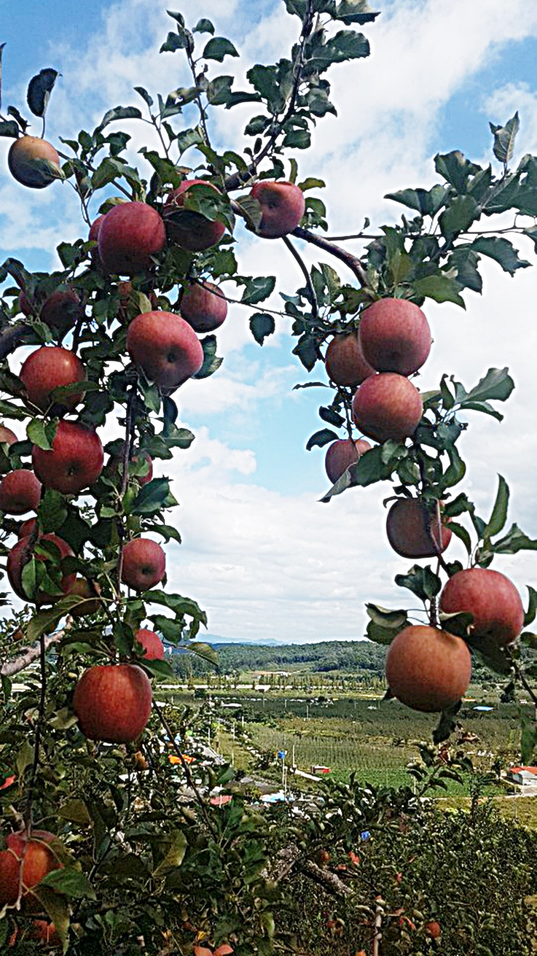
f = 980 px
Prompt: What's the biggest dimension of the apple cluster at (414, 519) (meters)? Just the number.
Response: 0.403

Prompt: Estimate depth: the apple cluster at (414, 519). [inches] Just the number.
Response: 39.6

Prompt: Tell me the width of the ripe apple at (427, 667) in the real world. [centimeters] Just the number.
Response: 8.1

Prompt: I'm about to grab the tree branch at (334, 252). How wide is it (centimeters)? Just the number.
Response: 1.2

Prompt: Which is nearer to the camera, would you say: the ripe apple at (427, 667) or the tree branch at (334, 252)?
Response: ripe apple

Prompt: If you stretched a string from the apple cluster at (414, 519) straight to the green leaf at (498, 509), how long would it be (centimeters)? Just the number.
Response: 9.5

